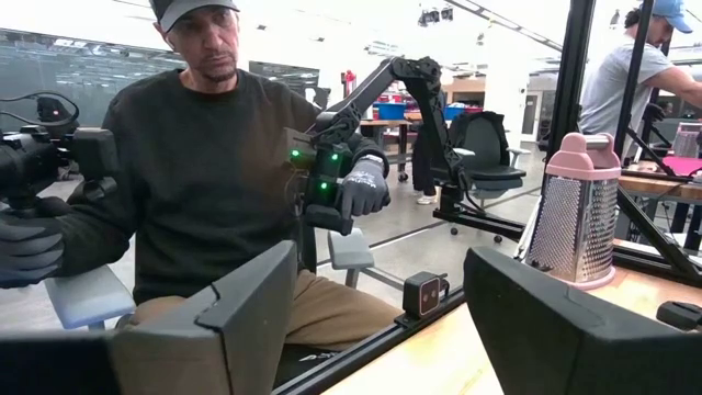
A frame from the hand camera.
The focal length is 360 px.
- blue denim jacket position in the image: can't see any blue denim jacket
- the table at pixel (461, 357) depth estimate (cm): 40.3
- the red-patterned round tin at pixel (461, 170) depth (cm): not visible
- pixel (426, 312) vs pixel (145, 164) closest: pixel (426, 312)
